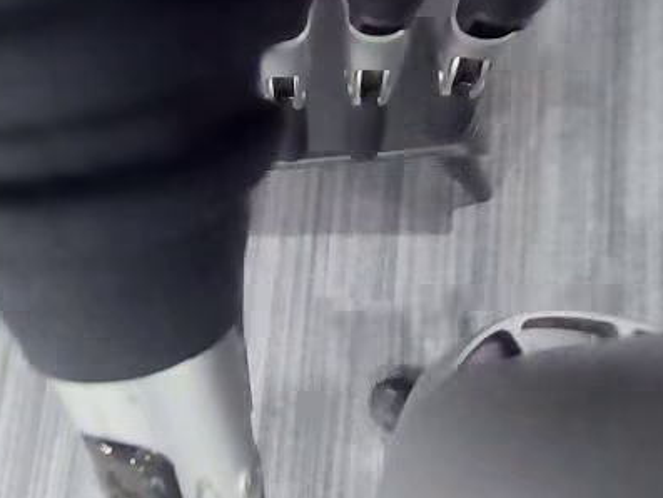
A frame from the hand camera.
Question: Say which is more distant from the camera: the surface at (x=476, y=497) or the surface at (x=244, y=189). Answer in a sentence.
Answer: The surface at (x=476, y=497) is the farther one.

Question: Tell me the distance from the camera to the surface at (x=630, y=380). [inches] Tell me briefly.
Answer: 3.8 in, roughly.

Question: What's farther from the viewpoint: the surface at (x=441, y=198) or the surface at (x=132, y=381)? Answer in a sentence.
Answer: My answer is the surface at (x=441, y=198).

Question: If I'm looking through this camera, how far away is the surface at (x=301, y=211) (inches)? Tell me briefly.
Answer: Close to 28.6 in.

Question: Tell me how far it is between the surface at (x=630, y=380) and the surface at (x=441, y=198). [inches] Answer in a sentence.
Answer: The distance is about 22.4 in.

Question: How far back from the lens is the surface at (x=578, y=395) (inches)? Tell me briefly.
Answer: Depth: 3.9 in.

